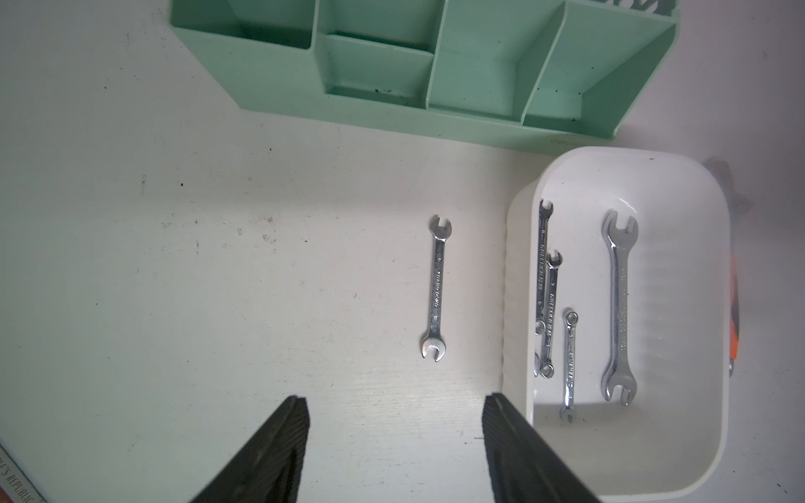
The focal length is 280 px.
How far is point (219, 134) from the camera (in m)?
0.248
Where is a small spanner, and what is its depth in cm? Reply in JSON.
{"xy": [546, 367], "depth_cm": 26.9}
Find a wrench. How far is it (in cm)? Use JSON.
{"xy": [621, 238], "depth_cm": 27.8}
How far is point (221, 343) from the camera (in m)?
0.245
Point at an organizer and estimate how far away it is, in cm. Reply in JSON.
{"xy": [515, 74], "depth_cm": 24.6}
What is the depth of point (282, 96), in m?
0.222
